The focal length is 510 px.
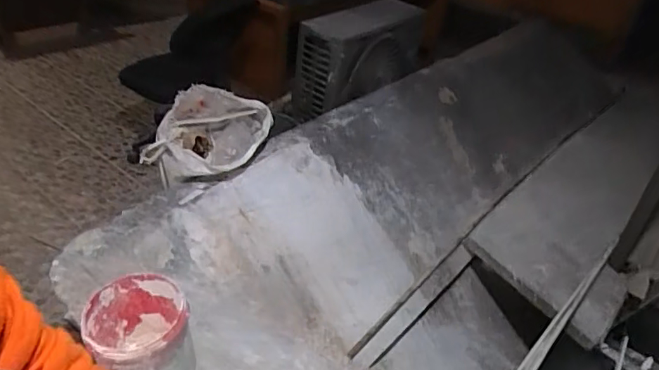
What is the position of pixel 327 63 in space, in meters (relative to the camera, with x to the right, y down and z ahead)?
(-0.009, -0.474, 1.969)

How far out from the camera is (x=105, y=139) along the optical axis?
2.407 metres

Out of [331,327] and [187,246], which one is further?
[331,327]

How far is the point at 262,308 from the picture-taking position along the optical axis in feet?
4.729

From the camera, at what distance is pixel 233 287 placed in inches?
55.95

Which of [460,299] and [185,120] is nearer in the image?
[185,120]

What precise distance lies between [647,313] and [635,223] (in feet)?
1.255

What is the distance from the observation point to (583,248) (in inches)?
84.70

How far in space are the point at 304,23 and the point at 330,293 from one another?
108.3 cm

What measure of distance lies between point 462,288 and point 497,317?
10.60 inches

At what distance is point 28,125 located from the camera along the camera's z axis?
2.471m

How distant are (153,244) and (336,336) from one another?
63.9 cm

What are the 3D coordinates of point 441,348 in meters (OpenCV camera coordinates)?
(0.440, 0.642, 1.996)

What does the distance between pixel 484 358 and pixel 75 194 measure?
71.14 inches

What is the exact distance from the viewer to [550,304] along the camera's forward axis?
76.02 inches

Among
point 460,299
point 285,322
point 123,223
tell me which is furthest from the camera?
point 460,299

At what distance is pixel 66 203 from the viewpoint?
2.015 metres

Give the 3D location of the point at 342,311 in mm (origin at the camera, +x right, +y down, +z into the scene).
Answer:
(41, 403, 1617)

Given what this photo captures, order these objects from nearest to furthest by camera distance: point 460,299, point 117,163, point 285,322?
point 285,322 → point 460,299 → point 117,163

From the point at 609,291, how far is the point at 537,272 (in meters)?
0.274

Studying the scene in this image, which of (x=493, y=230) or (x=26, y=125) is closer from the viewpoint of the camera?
(x=493, y=230)

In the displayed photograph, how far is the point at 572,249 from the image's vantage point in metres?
2.079

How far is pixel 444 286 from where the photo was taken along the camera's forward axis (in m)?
1.955
